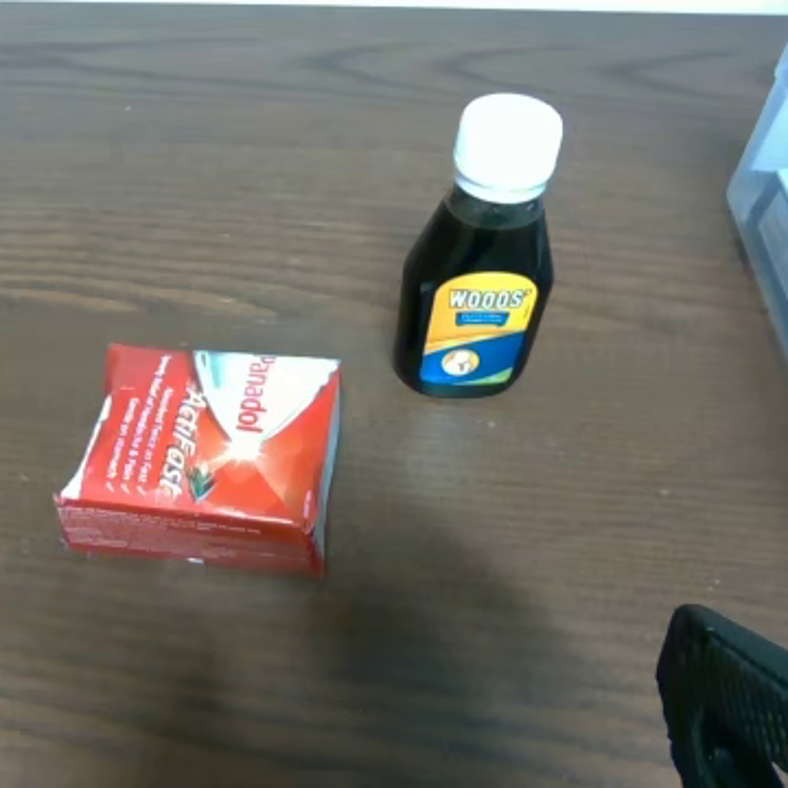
To tow the red carton at (x=200, y=482) further from the centre of the photo, which side of it should the rope be tied to, left or right?
Answer:
left
In the camera image, which side of the bottle at (x=478, y=272), left or right, is the one nearer the gripper?
Answer:
left
If only the gripper can be moved, which way, right or left, should it go in the camera image to line up with the bottle at (x=478, y=272)?
Answer:
right
